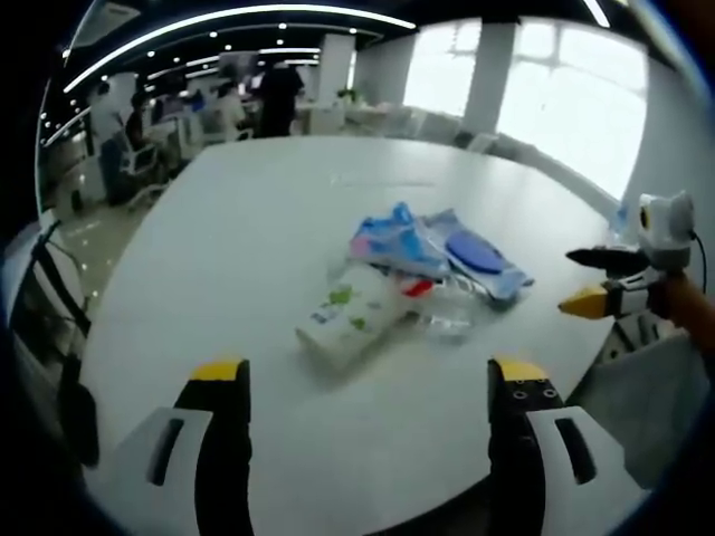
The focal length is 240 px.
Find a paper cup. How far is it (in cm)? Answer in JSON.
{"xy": [363, 304], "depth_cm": 19.2}
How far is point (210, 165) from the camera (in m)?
0.58
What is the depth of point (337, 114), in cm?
262.8
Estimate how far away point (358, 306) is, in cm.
19.0
